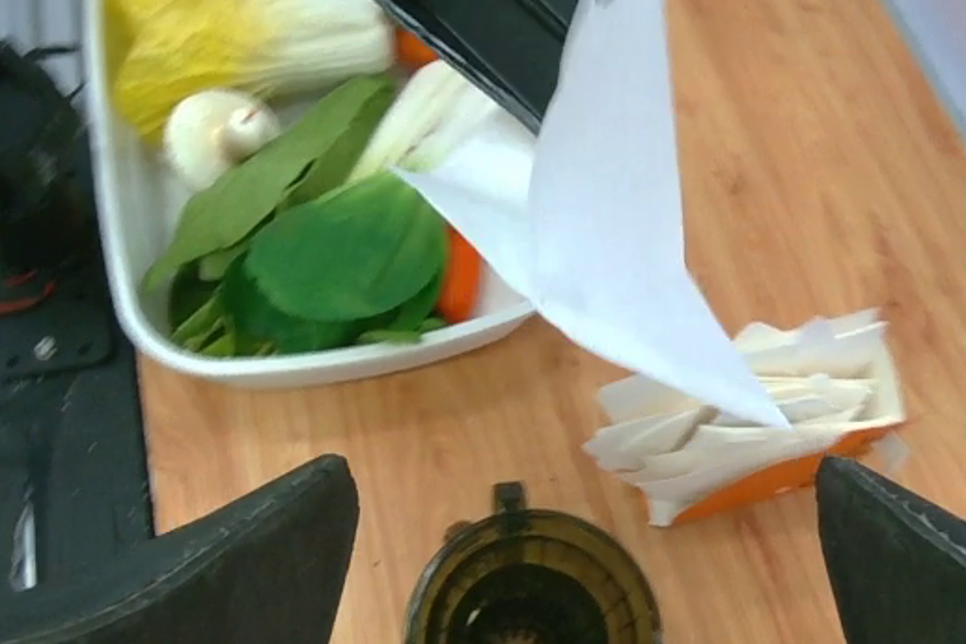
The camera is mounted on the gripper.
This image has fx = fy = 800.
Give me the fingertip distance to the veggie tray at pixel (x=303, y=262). 350 millimetres
